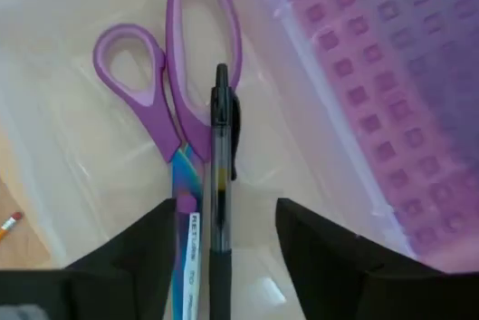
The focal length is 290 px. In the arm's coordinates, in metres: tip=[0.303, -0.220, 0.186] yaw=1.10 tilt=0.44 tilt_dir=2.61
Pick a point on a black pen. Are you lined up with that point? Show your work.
Black pen: at (221, 149)
Where the gripper would land: (218, 203)
Offset right in the image: about 0.001 m
Offset up in the image: about 0.025 m
Image right, in the arm's axes = (cos(yaw), sin(yaw)) = (cos(1.10), sin(1.10)) = (0.454, 0.891)
Image up, in the arm's axes = (-sin(yaw), cos(yaw)) = (-0.891, 0.454)
Move = offset right * image right + offset up * image up = 0.001 * (0.454, 0.891) + 0.025 * (-0.891, 0.454) = (-0.022, 0.012) m
Target = tip + move = (0.303, -0.220) + (-0.022, 0.012) = (0.281, -0.208) m
Distance to move = sqrt((-0.022)^2 + 0.012^2) = 0.025 m
Lined up (within 0.02 m)? 0.025 >= 0.02, so no
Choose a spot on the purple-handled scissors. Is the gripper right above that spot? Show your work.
Purple-handled scissors: at (178, 85)
Where the gripper would land: (218, 203)
Offset right in the image: about -0.019 m
Offset up in the image: about 0.057 m
Image right, in the arm's axes = (cos(yaw), sin(yaw)) = (cos(1.10), sin(1.10)) = (0.454, 0.891)
Image up, in the arm's axes = (-sin(yaw), cos(yaw)) = (-0.891, 0.454)
Move = offset right * image right + offset up * image up = -0.019 * (0.454, 0.891) + 0.057 * (-0.891, 0.454) = (-0.059, 0.009) m
Target = tip + move = (0.303, -0.220) + (-0.059, 0.009) = (0.244, -0.211) m
Distance to move = sqrt((-0.059)^2 + 0.009^2) = 0.060 m
Lined up (within 0.02 m)? 0.060 >= 0.02, so no
